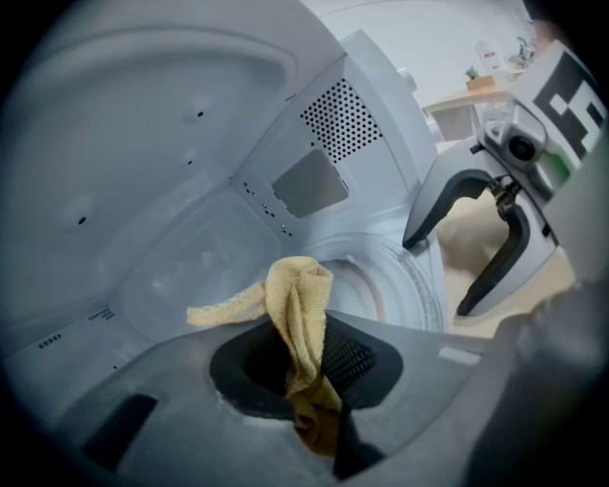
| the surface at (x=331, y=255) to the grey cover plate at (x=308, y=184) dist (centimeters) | 10.0 |
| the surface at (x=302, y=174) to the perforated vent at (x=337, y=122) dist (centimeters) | 7.6 |
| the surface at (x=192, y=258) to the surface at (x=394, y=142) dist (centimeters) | 29.9 |
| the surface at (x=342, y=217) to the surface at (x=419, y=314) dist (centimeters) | 14.9 |
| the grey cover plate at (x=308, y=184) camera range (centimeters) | 18.2 |
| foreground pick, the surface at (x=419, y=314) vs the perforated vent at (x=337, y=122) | surface at (x=419, y=314) |
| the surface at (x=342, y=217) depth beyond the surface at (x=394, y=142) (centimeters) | 9.3 |
